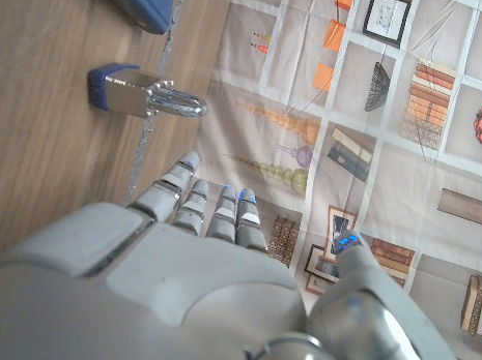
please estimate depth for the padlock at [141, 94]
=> Around 16.0 centimetres
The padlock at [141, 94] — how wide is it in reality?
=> Around 3.1 centimetres
